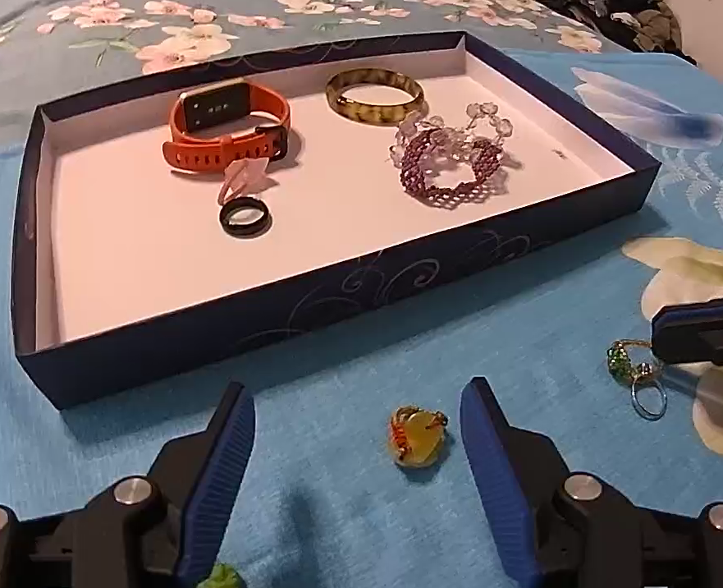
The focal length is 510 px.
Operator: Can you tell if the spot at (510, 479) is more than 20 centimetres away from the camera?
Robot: no
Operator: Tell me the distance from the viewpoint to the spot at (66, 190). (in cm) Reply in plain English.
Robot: The range from the camera to the spot at (66, 190) is 22.9 centimetres.
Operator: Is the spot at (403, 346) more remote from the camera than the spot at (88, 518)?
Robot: yes
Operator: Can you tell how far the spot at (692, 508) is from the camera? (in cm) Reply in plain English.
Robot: The photo places the spot at (692, 508) at a depth of 13.9 centimetres.
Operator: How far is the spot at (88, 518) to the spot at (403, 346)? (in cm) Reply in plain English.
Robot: The estimated distance from the spot at (403, 346) to the spot at (88, 518) is 13.0 centimetres.
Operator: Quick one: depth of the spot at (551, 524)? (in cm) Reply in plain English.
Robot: Measured from the camera, the spot at (551, 524) is 7.4 centimetres away.
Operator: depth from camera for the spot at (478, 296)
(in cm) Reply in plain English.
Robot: The camera sees the spot at (478, 296) at a depth of 20.2 centimetres.
